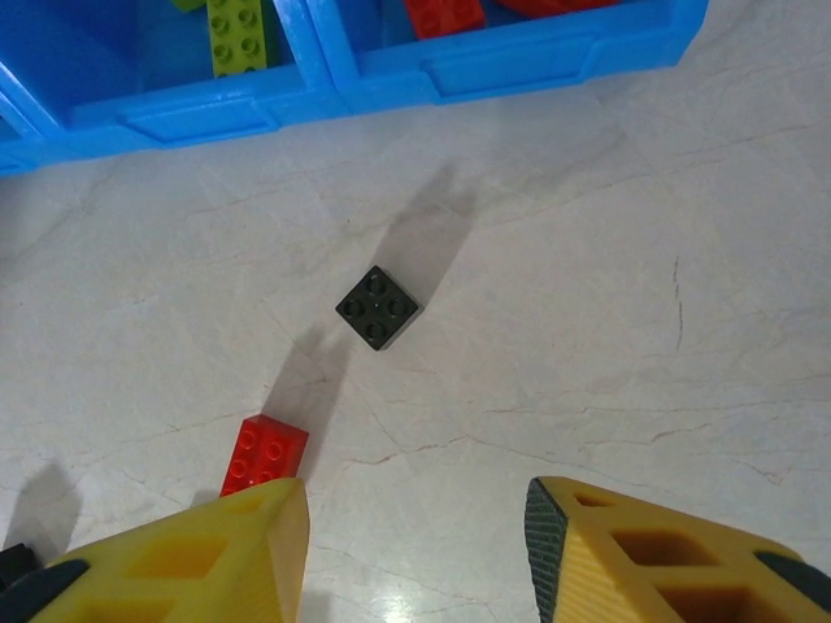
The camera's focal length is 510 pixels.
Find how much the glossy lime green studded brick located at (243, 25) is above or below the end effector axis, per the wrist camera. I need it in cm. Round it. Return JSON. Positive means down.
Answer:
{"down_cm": -9}
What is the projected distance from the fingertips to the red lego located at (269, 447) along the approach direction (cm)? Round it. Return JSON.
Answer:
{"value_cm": 14}
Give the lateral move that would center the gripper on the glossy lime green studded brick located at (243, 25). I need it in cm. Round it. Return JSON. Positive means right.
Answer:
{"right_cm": -9}
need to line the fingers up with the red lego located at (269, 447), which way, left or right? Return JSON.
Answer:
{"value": "left"}
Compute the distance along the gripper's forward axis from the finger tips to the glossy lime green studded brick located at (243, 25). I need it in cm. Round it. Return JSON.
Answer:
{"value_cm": 24}
